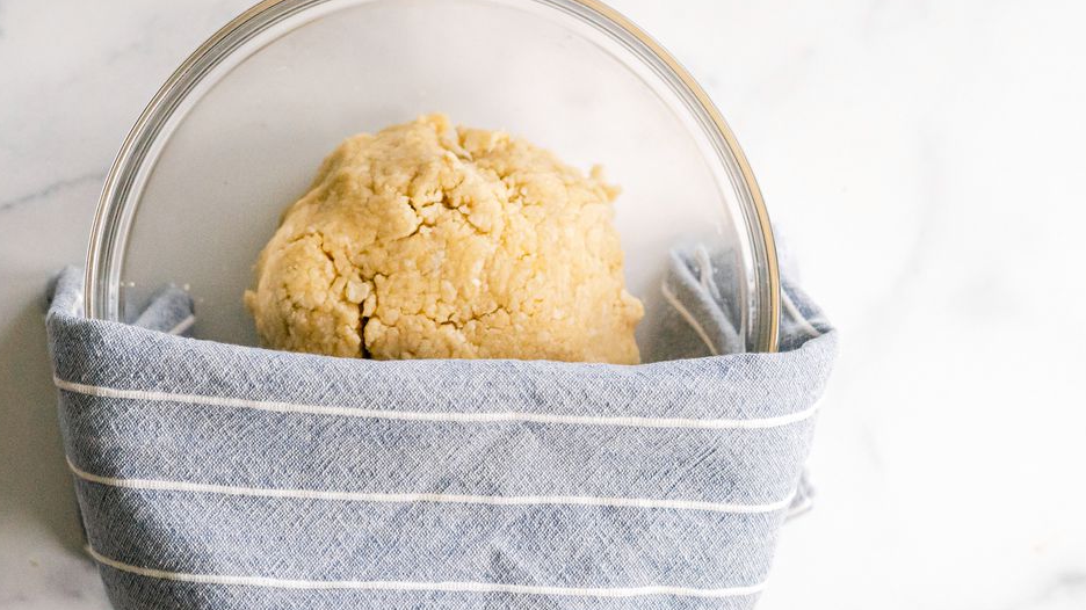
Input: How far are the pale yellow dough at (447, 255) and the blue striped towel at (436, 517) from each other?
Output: 8.1 cm
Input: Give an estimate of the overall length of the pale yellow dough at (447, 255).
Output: 11.2 cm
